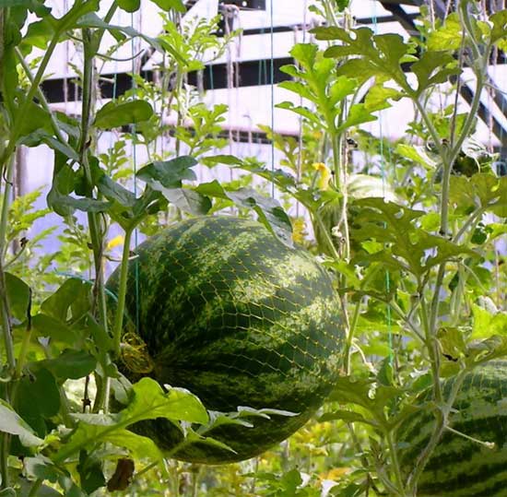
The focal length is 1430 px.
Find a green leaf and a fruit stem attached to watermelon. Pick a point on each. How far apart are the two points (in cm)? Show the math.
Green leaf: at (131, 415), depth ≈ 121.2 cm
Fruit stem attached to watermelon: at (122, 294), depth ≈ 131.9 cm
Gap in the image plane ≈ 10.0 cm
Depth gap = 131.9 - 121.2 = 10.7 cm
Total distance = √(gap in the image plane² + depth gap²) = √(10.0² + 10.7²) = 14.6 cm
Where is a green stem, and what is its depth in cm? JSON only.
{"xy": [88, 176], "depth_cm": 128.0}
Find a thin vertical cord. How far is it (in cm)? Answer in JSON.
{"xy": [135, 187], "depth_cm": 151.3}
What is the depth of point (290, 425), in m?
1.479
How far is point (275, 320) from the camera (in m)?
1.428
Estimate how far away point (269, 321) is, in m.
1.424
